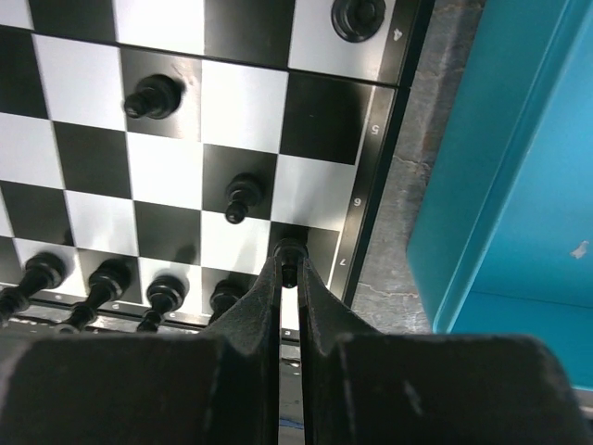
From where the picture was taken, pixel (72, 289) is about 19.2 centimeters away.
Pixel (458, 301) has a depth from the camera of 12.5 centimeters.
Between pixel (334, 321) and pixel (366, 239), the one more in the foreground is pixel (334, 321).
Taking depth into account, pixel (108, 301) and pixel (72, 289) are 3.0 centimeters apart.
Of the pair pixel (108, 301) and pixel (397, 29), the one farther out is pixel (108, 301).
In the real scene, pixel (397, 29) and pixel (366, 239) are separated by 8.5 centimeters, point to point.
